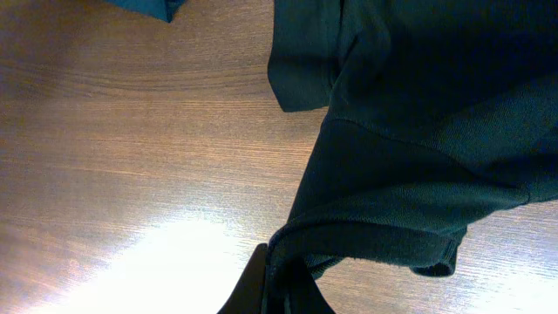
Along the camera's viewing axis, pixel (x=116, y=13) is 373 mm out.
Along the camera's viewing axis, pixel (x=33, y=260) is 447 mm out.
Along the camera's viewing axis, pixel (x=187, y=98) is 344 mm out.
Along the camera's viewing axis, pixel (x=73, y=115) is 406 mm out.
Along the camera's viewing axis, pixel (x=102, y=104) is 387 mm out.
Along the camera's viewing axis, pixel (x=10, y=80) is 447 mm out.
